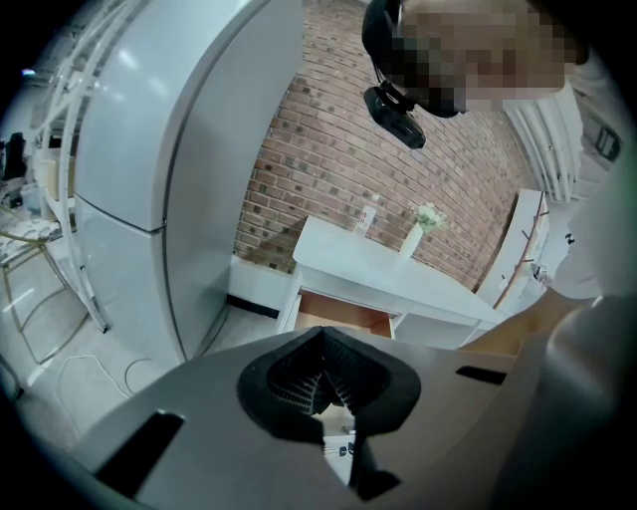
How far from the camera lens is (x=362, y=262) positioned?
0.379 metres

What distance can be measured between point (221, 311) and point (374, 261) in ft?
3.095

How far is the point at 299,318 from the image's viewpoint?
1.338 feet

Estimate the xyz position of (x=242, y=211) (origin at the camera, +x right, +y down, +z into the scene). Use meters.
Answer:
(-0.419, -0.226, 0.750)

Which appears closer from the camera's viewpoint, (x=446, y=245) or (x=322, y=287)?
(x=322, y=287)

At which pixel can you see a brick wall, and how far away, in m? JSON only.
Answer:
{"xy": [327, 149], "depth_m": 0.669}

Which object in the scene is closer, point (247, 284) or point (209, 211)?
point (209, 211)

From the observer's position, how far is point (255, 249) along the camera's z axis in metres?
0.833

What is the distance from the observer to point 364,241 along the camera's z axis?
70.1cm

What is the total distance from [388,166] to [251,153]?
0.687 metres

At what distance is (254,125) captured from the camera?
1.422 ft

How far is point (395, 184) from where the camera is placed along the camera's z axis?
74.8 centimetres

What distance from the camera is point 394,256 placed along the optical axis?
0.675 m

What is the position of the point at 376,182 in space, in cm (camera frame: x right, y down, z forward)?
(30.8, -38.1, 74.1)

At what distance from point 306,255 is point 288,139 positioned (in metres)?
0.696

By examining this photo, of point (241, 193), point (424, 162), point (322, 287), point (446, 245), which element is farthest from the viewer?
point (446, 245)

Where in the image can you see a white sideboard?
(398, 275)

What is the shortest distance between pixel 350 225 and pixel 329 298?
0.555 m

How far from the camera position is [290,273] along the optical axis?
0.902 meters
